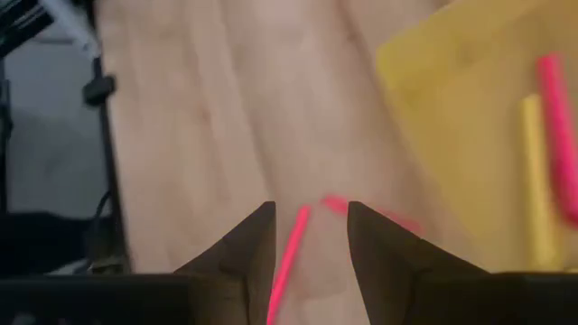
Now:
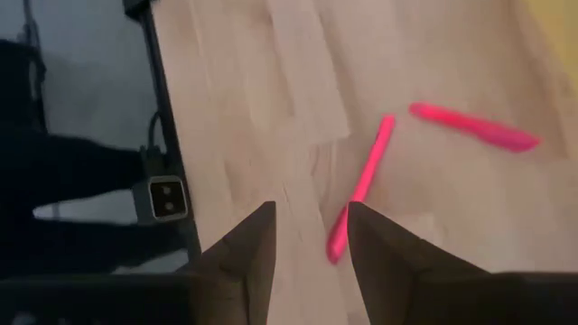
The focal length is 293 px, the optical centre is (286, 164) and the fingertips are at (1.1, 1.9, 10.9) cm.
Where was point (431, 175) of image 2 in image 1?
[340, 261]
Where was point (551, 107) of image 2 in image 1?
[429, 204]
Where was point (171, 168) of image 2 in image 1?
[115, 249]
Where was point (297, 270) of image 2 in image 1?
out of view
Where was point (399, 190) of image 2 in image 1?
[314, 274]
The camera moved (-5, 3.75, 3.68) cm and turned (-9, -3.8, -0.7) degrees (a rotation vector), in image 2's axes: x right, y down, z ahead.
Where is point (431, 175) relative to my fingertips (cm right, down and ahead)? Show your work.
In image 1: (340, 261)
Lens distortion: small
Corrected for the turn = (340, 261) rotated by (9, 3.8, 0.7) degrees = (357, 214)
Disparity in x = 357 − 431 = -74 px
Pixels from centre = 357 − 286 = 71 px
Depth = (focal length × move right − pixels from centre × move ahead) / disparity = (293 × (-5) − 71 × 3.68) / (-74) = (-1465 − 261.28) / (-74) = -1726.28 / (-74) = 23.3 cm
Right of the camera = (x − centre x) × depth / focal length = (431 − 286) × 23.3 / 293 = 11.5 cm
Down from the camera = (y − centre y) × depth / focal length = (175 − 164) × 23.3 / 293 = 0.9 cm
Offset = (right, down, depth) − fingertips = (11.5, 0.9, 23.3) − (1.1, 1.9, 10.9) = (10.4, -1.0, 12.4) cm
If I closed now, would that point be between the fingertips? no
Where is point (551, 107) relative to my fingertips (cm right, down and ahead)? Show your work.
In image 1: (429, 204)
Lens distortion: small
Corrected for the turn = (429, 204) rotated by (9, 3.8, 0.7) degrees = (452, 160)
Disparity in x = 452 − 551 = -99 px
Pixels from centre = 452 − 286 = 166 px
Depth = (focal length × move right − pixels from centre × move ahead) / disparity = (293 × (-5) − 166 × 3.68) / (-99) = (-1465 − 610.88) / (-99) = -2075.88 / (-99) = 21.0 cm
Right of the camera ≈ 19.3 cm
Down from the camera ≈ -4.1 cm
Offset = (right, down, depth) − fingertips = (19.3, -4.1, 21.0) − (1.1, 1.9, 10.9) = (18.2, -6.0, 10.1) cm
If I closed now, would that point be between the fingertips? no
